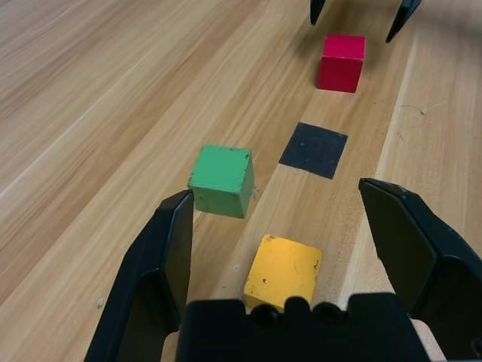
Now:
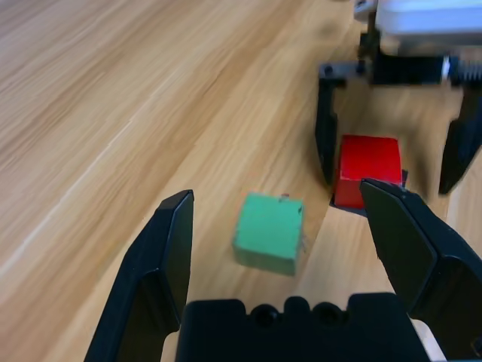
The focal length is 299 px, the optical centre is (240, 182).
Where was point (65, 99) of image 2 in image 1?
[43, 74]
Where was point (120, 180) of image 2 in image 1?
[92, 144]
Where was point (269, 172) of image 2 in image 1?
[229, 136]
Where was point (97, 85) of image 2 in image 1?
[75, 63]
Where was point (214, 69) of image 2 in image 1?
[185, 52]
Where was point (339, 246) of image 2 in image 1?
[285, 195]
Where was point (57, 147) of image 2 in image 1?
[33, 116]
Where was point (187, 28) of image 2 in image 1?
[162, 16]
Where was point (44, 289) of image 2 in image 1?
[15, 234]
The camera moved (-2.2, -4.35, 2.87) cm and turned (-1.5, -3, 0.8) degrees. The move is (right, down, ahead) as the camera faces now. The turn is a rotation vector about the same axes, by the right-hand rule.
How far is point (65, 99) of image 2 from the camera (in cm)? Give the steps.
Match in image 1: (43, 74)
Lens distortion: small
Corrected for the turn = (43, 74) rotated by (1.5, 3, -0.8) degrees = (62, 71)
Parallax in y = 71 - 99 = -28 px
Pixels from centre = 71 - 182 = -111 px
Depth = (focal length × move down - pixels from centre × move ahead) / parallax = (299 × (-4.35) - (-111) × 2.87) / (-28) = (-1300.65 - (-318.57)) / (-28) = -982.08 / (-28) = 35.1 cm
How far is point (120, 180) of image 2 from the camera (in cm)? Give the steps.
Match in image 1: (92, 144)
Lens distortion: small
Corrected for the turn = (92, 144) rotated by (1.5, 3, -0.8) degrees = (110, 139)
Parallax in y = 139 - 180 = -41 px
Pixels from centre = 139 - 182 = -43 px
Depth = (focal length × move down - pixels from centre × move ahead) / parallax = (299 × (-4.35) - (-43) × 2.87) / (-41) = (-1300.65 - (-123.41)) / (-41) = -1177.24 / (-41) = 28.7 cm
